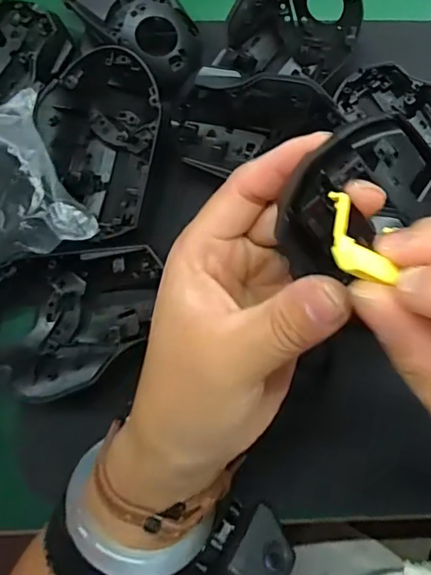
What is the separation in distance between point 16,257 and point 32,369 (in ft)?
0.204

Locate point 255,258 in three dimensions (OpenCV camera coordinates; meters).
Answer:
(0.017, -0.014, 0.214)

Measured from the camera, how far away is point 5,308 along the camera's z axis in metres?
0.377

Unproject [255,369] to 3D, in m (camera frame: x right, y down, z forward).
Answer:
(0.015, 0.023, 0.187)

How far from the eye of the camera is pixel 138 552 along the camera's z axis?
0.272 meters

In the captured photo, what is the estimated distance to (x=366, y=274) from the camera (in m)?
0.147

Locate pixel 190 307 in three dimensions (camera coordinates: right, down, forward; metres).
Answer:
(-0.007, 0.004, 0.209)

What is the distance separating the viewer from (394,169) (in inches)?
6.68

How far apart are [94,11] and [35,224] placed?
0.143 m

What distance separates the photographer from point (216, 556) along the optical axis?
0.970 ft

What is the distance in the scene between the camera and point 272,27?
1.042 ft

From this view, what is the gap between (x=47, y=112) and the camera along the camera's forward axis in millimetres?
325

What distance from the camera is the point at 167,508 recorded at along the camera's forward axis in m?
0.258

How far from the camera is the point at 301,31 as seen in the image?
319 mm

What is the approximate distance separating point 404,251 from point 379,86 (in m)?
0.213
